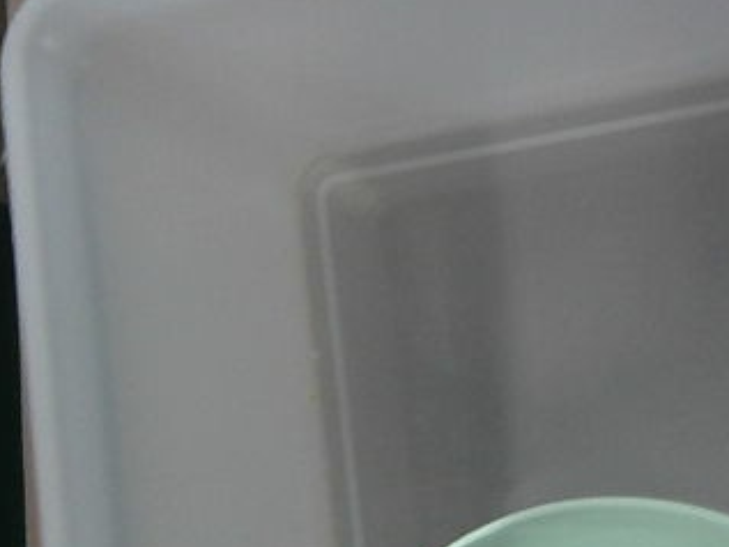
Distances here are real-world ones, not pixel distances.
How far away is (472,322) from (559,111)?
2.15 inches

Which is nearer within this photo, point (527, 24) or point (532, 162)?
point (527, 24)

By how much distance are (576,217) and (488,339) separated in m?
0.036

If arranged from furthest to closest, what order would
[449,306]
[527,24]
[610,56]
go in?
[449,306] > [610,56] > [527,24]

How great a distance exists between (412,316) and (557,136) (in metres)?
0.055

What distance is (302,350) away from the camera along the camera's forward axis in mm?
263

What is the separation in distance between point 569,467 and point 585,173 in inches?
2.75

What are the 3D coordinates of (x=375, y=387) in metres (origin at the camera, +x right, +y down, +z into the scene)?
(0.003, 0.028, 0.261)

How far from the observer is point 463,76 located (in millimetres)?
239

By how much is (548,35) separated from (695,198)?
0.056 meters

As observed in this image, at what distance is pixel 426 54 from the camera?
0.225m

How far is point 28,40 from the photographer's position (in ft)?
0.621

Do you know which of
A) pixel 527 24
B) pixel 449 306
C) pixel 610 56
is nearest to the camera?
pixel 527 24

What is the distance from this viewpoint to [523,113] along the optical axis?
25.4 centimetres

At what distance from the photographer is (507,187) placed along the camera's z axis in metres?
0.255

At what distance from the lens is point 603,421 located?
0.249 m

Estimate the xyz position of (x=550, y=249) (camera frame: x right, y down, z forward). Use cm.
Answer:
(4.4, -0.6, 25.3)

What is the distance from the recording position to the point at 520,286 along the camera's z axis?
0.836 feet

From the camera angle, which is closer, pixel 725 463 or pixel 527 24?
pixel 527 24

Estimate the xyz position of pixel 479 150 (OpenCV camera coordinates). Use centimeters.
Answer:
(2.8, -3.0, 25.9)

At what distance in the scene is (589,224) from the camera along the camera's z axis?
0.251m

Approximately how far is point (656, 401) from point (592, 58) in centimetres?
8.0
